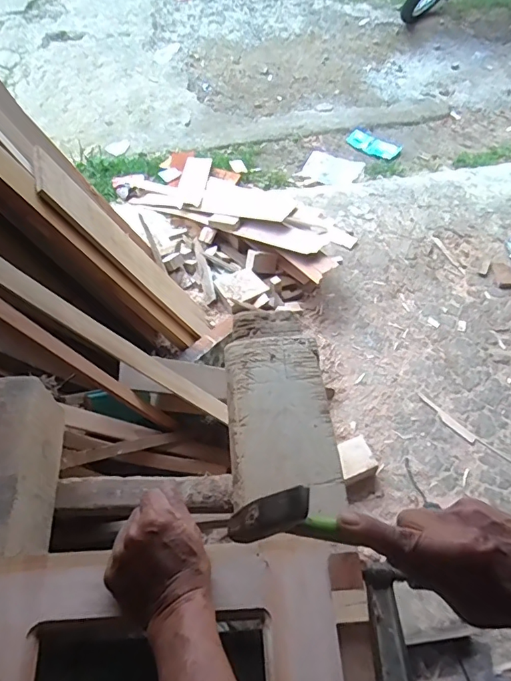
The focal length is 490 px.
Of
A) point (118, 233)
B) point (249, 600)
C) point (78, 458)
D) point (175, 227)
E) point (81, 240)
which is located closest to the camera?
point (249, 600)

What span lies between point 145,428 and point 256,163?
1.47 metres

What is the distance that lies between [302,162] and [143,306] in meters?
1.28

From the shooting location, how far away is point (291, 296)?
5.335ft

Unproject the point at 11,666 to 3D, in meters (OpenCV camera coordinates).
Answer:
(-0.220, 0.293, 0.439)

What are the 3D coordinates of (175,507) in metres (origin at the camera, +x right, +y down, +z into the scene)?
(-0.078, 0.165, 0.480)

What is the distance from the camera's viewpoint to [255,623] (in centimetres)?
46.8

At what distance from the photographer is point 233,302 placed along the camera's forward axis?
4.985ft

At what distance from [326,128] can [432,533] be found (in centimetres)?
226.0

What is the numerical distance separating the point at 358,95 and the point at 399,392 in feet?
5.70

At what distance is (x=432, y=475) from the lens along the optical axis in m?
1.31

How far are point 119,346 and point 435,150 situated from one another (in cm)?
187.9

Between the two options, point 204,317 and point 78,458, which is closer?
point 78,458

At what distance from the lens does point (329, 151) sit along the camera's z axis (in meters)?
2.19

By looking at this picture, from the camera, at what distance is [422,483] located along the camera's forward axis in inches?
51.02

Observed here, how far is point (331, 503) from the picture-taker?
23.39 inches

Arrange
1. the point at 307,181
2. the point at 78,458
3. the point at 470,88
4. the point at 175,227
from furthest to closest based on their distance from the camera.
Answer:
the point at 470,88 > the point at 307,181 > the point at 175,227 > the point at 78,458

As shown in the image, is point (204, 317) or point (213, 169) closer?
point (204, 317)

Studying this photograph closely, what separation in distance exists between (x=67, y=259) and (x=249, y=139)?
1455mm

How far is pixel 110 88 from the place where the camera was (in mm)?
2545

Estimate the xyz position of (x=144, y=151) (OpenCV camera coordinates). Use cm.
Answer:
(-50.6, -86.5, 222.6)

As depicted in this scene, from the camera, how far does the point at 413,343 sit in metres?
1.54

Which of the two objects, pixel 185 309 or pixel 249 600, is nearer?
pixel 249 600
